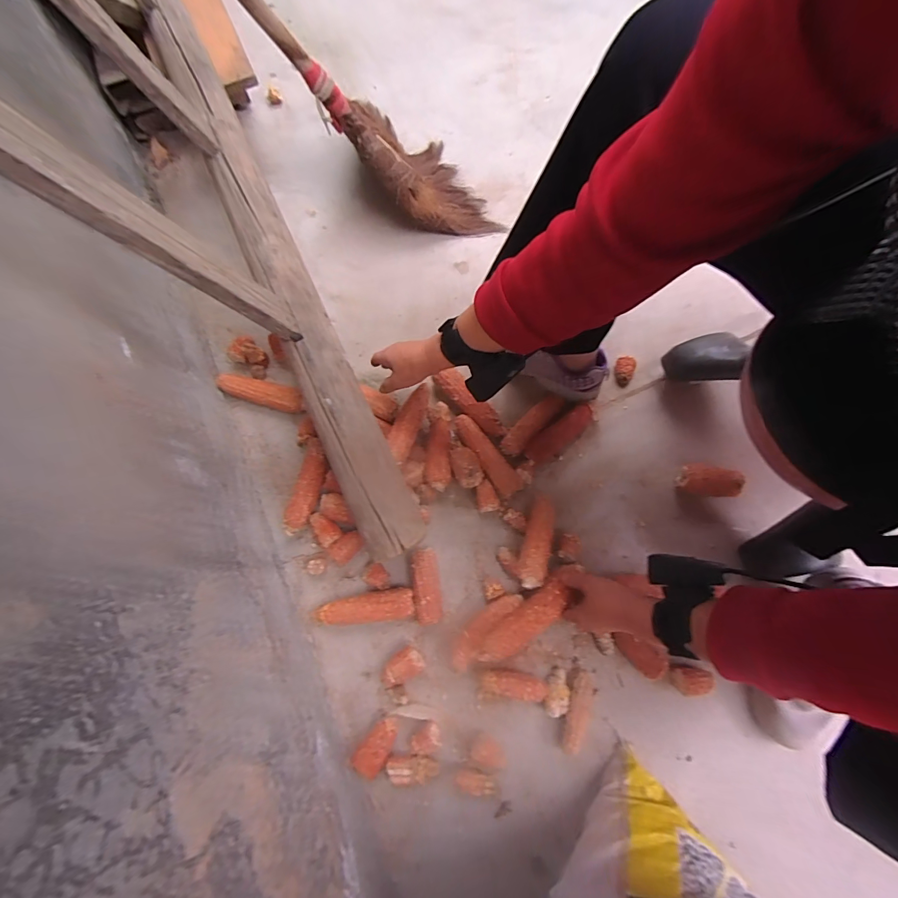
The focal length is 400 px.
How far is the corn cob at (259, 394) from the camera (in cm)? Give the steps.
Edges: (215, 382), (304, 403)
Physical size ≈ 14.3 cm
Size in the image = sqrt((304 - 215)^2 + (403 - 382)^2) = 91 px
Distance = focal length * physical size / size in the image = 400 * 14.3 / 91 = 62.9 cm
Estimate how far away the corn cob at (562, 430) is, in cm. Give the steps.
Edges: (532, 461), (590, 405)
Physical size ≈ 12.1 cm
Size in the image = sqrt((590 - 532)^2 + (461 - 405)^2) = 81 px
Distance = focal length * physical size / size in the image = 400 * 12.1 / 81 = 59.8 cm
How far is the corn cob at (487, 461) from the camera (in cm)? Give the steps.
Edges: (460, 414), (515, 494)
Physical size ≈ 14.4 cm
Size in the image = sqrt((515 - 460)^2 + (494 - 414)^2) = 97 px
Distance = focal length * physical size / size in the image = 400 * 14.4 / 97 = 59.4 cm
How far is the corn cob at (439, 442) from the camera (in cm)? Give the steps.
Edges: (439, 402), (439, 492)
Physical size ≈ 13.6 cm
Size in the image = 492 - 402 = 90 px
Distance = focal length * physical size / size in the image = 400 * 13.6 / 90 = 60.4 cm
